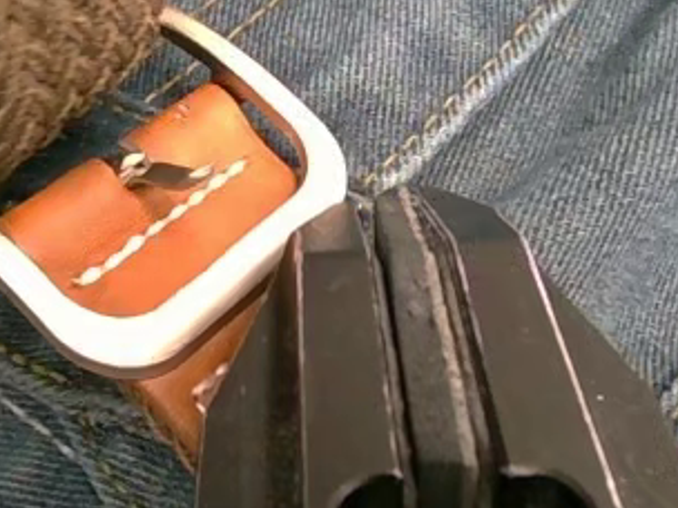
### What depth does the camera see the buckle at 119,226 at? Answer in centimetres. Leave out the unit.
9.5

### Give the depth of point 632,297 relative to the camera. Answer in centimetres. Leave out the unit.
11.1

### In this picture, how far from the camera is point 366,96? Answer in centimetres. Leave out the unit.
12.3

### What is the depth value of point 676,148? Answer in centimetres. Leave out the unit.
12.2

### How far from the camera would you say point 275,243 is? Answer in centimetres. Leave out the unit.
9.5

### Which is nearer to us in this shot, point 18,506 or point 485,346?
point 485,346

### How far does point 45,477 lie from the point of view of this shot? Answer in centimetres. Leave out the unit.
9.9

